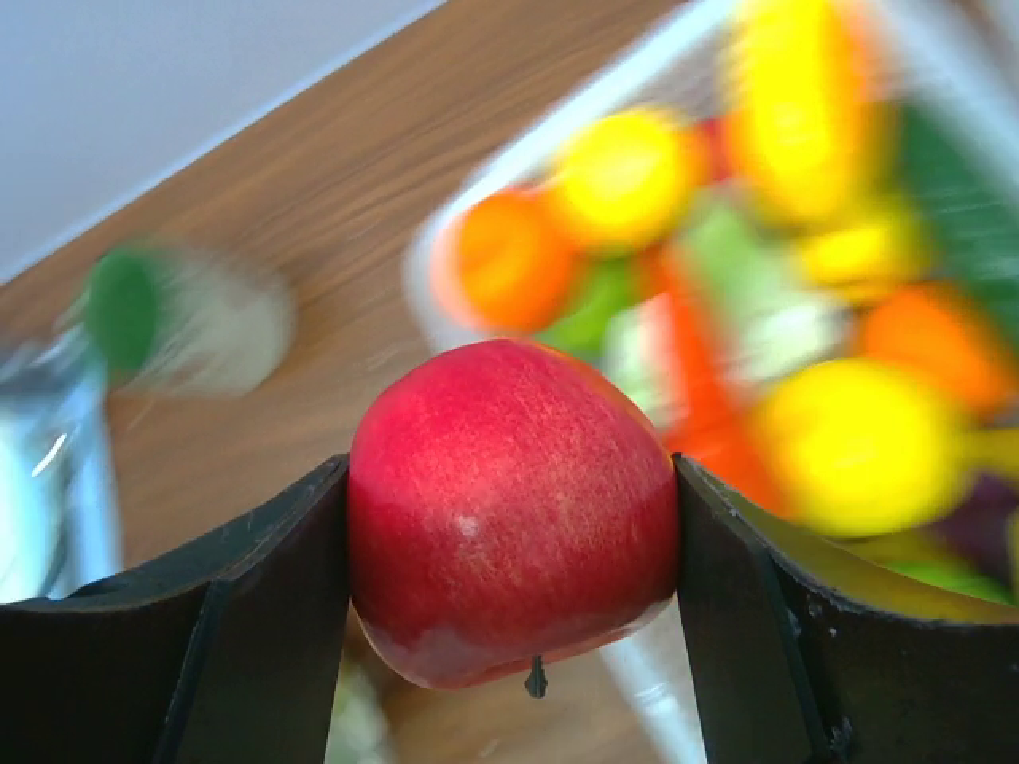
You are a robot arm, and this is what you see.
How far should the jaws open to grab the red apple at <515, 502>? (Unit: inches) 3
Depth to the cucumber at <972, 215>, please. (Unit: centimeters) 25
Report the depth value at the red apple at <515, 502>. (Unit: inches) 4
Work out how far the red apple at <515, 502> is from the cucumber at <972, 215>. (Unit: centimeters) 25
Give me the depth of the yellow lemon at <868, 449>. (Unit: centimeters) 24
